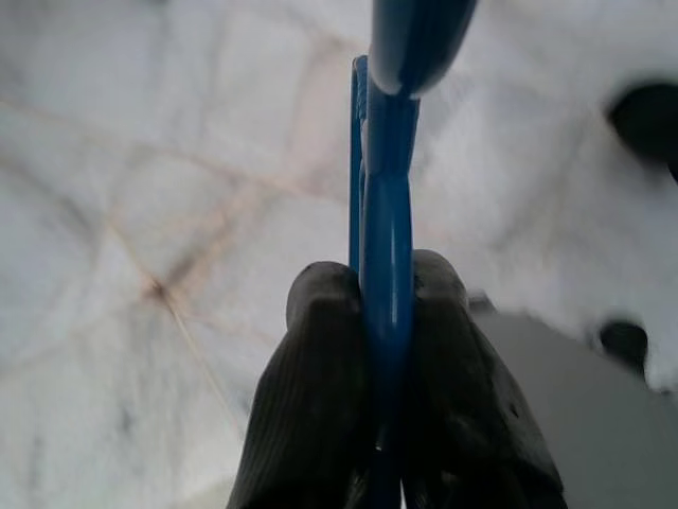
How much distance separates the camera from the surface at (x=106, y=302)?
It's roughly 68.8 centimeters from the lens.
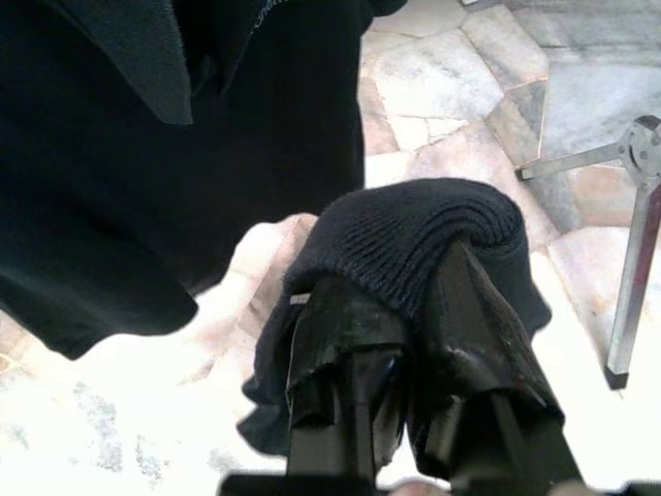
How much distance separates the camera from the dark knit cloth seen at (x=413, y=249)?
It's roughly 7.0 centimeters from the lens.
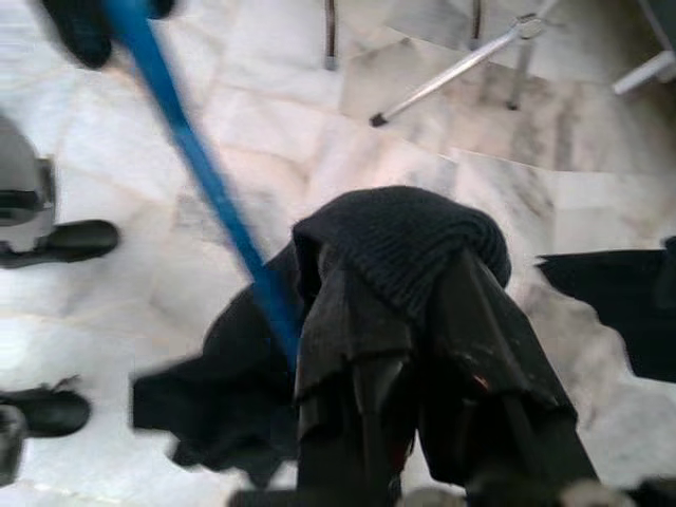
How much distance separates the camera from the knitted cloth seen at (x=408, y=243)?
It's roughly 7.1 centimeters from the lens.
